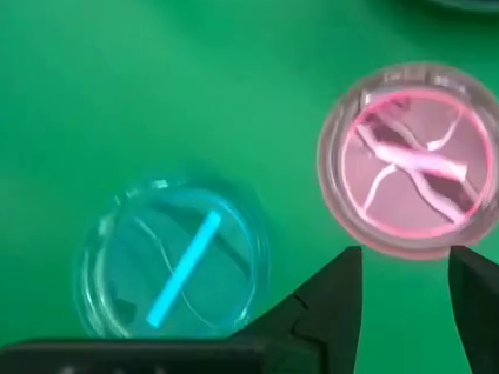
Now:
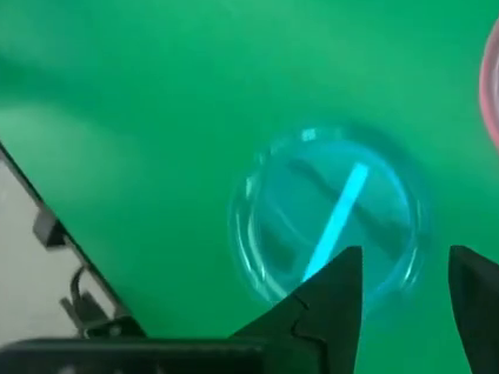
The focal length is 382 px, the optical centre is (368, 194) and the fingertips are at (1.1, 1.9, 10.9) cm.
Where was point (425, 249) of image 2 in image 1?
[263, 292]
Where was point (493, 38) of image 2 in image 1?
[326, 126]
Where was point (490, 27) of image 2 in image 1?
[322, 120]
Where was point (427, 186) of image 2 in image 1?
[272, 233]
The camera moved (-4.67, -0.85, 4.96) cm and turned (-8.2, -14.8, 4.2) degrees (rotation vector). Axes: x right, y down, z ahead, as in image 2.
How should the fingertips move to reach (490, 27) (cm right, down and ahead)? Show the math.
In image 1: (322, 120)
Lens distortion: small
Corrected for the turn = (322, 120) rotated by (8.2, 14.8, -4.2) degrees = (414, 61)
Disparity in x = 414 - 490 = -76 px
Pixels from centre = 414 - 368 = 46 px
Depth = (focal length * move right - pixels from centre * move ahead) / disparity = (382 * (-4.67) - 46 * 4.96) / (-76) = (-1783.94 - 228.16) / (-76) = -2012.1 / (-76) = 26.5 cm
Right of the camera ≈ 8.5 cm
Down from the camera ≈ -11.7 cm
Offset = (right, down, depth) - fingertips = (8.5, -11.7, 26.5) - (1.1, 1.9, 10.9) = (7.4, -13.6, 15.6) cm
Between the fingers? no
